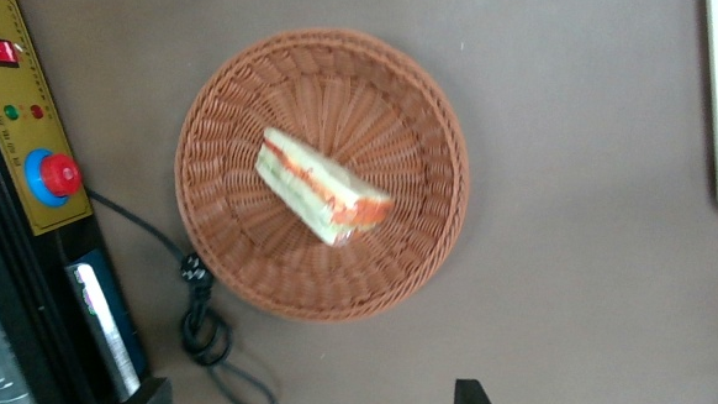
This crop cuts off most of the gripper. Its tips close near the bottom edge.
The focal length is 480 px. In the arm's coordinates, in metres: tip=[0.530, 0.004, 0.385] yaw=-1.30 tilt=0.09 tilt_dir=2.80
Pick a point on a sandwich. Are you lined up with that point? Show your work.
Sandwich: pixel (322, 189)
Going straight down, the gripper lands at: (354, 218)
Gap right in the image ≈ -0.028 m
Gap up in the image ≈ 0.025 m
Image right, in the arm's axes = (cos(yaw), sin(yaw)) = (cos(-1.30), sin(-1.30)) = (0.267, -0.964)
Image up, in the arm's axes = (-sin(yaw), cos(yaw)) = (0.964, 0.267)
Move = gap right × image right + gap up × image up = -0.028 × (0.267, -0.964) + 0.025 × (0.964, 0.267) = (0.017, 0.034) m
Goal = tip + move = (0.530, 0.004) + (0.017, 0.034) = (0.547, 0.038) m
Distance to move = √(0.017² + 0.034²) = 0.038 m
Lined up (within 0.02 m)? 0.038 ≥ 0.02, so no
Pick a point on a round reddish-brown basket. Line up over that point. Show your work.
Round reddish-brown basket: pixel (437, 240)
Going straight down, the gripper lands at: (354, 218)
Gap right in the image ≈ 0.082 m
Gap up in the image ≈ -0.036 m
Image right, in the arm's axes = (cos(yaw), sin(yaw)) = (cos(-1.30), sin(-1.30)) = (0.267, -0.964)
Image up, in the arm's axes = (-sin(yaw), cos(yaw)) = (0.964, 0.267)
Move = gap right × image right + gap up × image up = 0.082 × (0.267, -0.964) + (-0.036) × (0.964, 0.267) = (-0.013, -0.089) m
Goal = tip + move = (0.530, 0.004) + (-0.013, -0.089) = (0.517, -0.085) m
Distance to move = √((-0.013)² + (-0.089)²) = 0.090 m
Lined up before moving (within 0.02 m)? 0.090 ≥ 0.02, so no
